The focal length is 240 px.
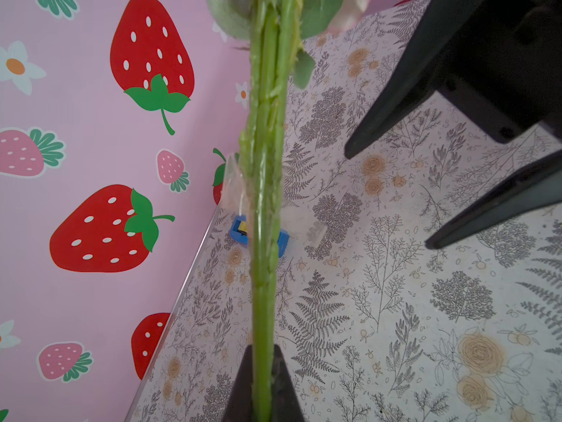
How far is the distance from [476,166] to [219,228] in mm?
492

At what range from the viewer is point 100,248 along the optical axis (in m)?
0.40

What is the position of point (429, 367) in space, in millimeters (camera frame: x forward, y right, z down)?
(300, 184, 182)

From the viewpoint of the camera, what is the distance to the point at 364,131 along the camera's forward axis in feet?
0.47

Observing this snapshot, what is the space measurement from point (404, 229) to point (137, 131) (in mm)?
489

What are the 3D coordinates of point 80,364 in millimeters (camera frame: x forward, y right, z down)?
(392, -362, 259)

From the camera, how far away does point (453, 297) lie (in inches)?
12.39

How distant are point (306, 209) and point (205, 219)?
26.1 centimetres

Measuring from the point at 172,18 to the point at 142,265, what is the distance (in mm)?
461

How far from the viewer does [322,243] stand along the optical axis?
0.43 m

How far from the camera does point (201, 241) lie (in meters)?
0.57

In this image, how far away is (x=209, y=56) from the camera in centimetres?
53.0

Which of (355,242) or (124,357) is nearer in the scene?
(355,242)

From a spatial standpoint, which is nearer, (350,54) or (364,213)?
(364,213)

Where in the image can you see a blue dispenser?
[238,230]

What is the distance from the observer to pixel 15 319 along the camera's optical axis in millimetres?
318

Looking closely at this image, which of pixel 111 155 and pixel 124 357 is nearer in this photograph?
pixel 111 155

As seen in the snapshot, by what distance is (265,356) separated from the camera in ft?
0.21
